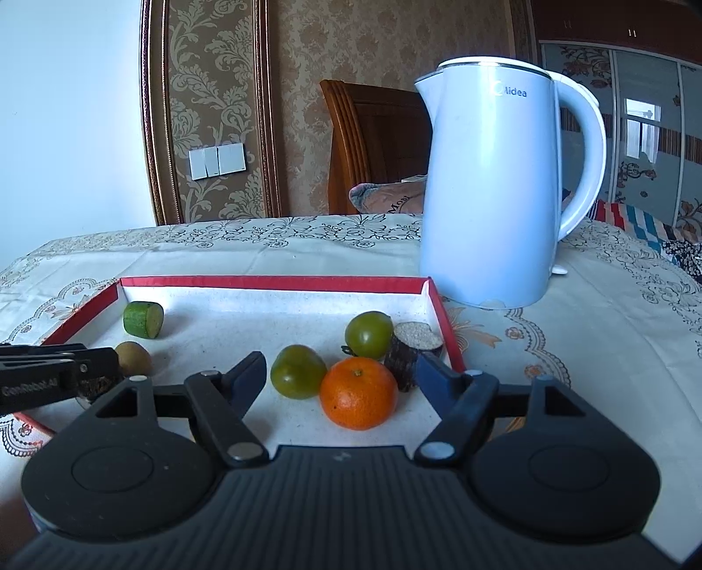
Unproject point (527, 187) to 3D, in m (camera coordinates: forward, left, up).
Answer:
(0.246, -0.164, 0.079)

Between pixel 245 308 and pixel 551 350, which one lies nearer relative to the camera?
pixel 551 350

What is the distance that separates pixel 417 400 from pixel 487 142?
0.706 ft

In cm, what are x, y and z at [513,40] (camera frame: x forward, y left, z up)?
(179.3, -136.4, 186.6)

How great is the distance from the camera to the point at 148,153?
0.74 meters

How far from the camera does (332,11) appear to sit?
0.96 metres

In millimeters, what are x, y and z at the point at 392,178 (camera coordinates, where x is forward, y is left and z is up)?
(1227, -201, 387)

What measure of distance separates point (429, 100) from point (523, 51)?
2.78 m

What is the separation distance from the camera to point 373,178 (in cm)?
116.5

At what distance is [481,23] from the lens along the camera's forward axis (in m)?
1.54

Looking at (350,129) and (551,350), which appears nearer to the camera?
(551,350)

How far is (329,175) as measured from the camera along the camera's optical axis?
118.6 cm

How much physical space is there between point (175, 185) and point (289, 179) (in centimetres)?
42.0

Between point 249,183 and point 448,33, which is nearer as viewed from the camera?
point 249,183

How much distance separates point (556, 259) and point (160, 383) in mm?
462

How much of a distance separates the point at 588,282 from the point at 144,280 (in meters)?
0.50

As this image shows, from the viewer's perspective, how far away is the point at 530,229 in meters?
0.26

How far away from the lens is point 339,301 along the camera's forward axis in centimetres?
27.5

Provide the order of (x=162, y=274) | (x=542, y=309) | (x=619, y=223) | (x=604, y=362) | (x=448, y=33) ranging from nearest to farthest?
1. (x=604, y=362)
2. (x=542, y=309)
3. (x=162, y=274)
4. (x=619, y=223)
5. (x=448, y=33)

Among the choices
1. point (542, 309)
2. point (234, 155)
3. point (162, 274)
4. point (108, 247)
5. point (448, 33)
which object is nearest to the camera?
point (542, 309)

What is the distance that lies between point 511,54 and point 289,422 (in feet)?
9.30

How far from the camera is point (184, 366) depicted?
22.3cm

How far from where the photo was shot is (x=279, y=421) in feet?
0.59
